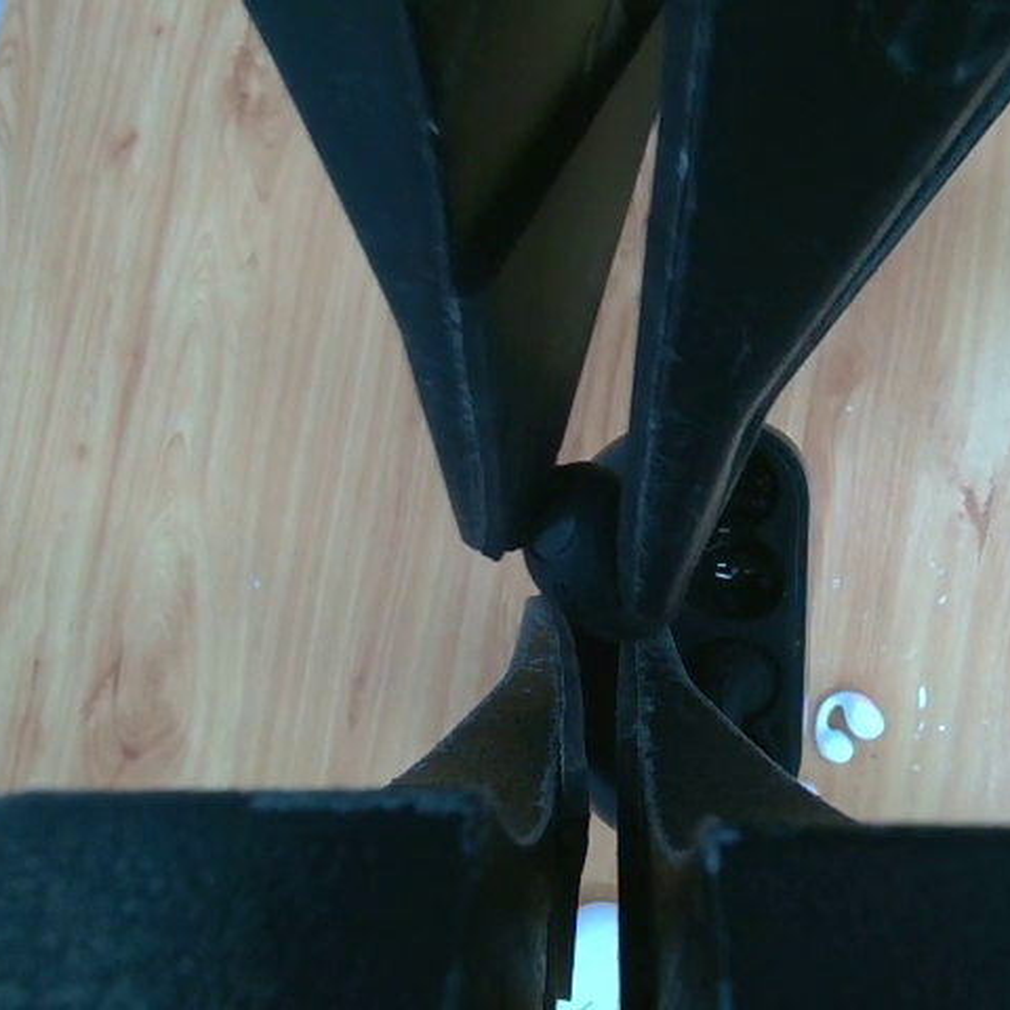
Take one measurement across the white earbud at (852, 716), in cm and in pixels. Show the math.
Actual size ≈ 2.8 cm
Endpoints: (816, 746), (872, 701)
Size in pixels = √((872 - 816)² + (746 - 701)²) = 72 px
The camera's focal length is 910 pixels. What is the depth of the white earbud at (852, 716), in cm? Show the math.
Depth = focal length × actual size / size in pixels = 910 × 2.8 / 72 = 35.4 cm
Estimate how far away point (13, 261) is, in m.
0.45
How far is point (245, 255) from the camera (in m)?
0.42
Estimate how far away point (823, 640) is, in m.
0.36
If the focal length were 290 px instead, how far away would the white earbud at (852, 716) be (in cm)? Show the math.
Depth = focal length × actual size / size in pixels = 290 × 2.8 / 72 = 11.3 cm
